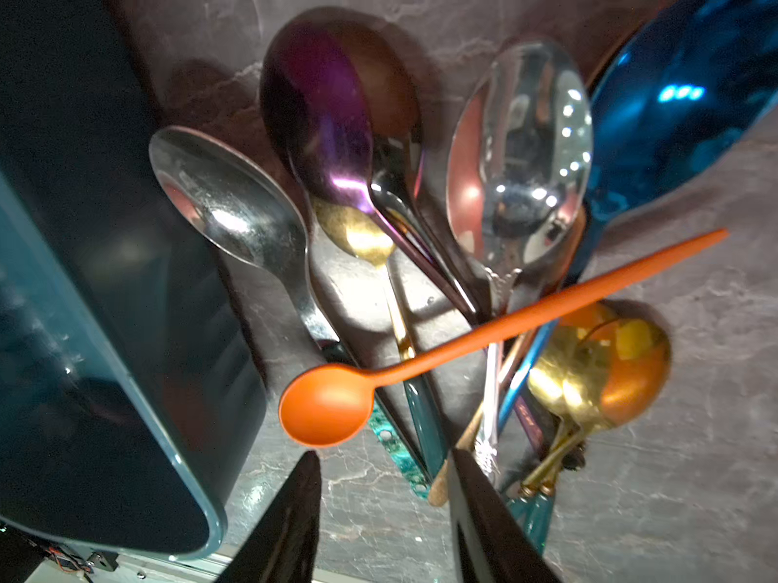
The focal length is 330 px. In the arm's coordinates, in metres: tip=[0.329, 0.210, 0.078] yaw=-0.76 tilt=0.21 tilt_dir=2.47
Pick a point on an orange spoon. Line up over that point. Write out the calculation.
Orange spoon: at (479, 333)
Going straight down, the gripper lands at: (409, 359)
Offset right in the image ≈ 0.026 m
Offset up in the image ≈ 0.015 m
Image right, in the arm's axes = (cos(yaw), sin(yaw)) = (cos(-0.76), sin(-0.76)) = (0.725, -0.689)
Image up, in the arm's axes = (-sin(yaw), cos(yaw)) = (0.689, 0.725)
Move = offset right * image right + offset up * image up = 0.026 * (0.725, -0.689) + 0.015 * (0.689, 0.725) = (0.029, -0.007) m
Goal = tip + move = (0.329, 0.210) + (0.029, -0.007) = (0.358, 0.203) m
Length of the move = sqrt(0.029^2 + (-0.007)^2) = 0.030 m
Lined up to begin with (within 0.02 m)? 0.030 >= 0.02, so no
